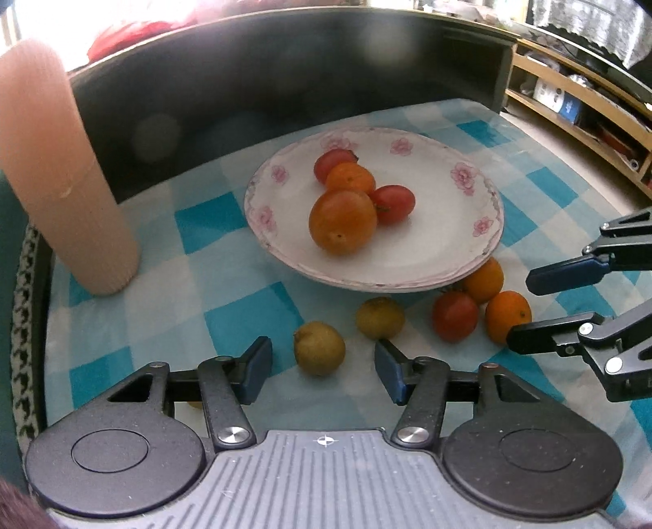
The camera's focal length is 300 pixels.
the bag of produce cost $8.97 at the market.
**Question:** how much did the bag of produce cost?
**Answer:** it cost $8.97.

**Question:** In terms of distance to the camera, which is greater: the dark curved wall near (x=285, y=73) or point (x=485, y=43)?
**Answer:** point (x=485, y=43)

**Question:** Does the red tomato near (x=454, y=316) lie beyond 3 inches of the camera?
**Answer:** Yes

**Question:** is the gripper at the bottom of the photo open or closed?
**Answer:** it's open, with its two fingers apart.

**Question:** Checking: how far is the large orange tomato near (x=342, y=221) from my camera right now (inches)?
**Answer:** 6.6

**Question:** Is the white flowered plate near (x=440, y=252) out past 14 inches from the camera?
**Answer:** No

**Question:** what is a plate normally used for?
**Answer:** it's normally used for serving or holding food.

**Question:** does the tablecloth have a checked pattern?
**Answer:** yes, it's checked.

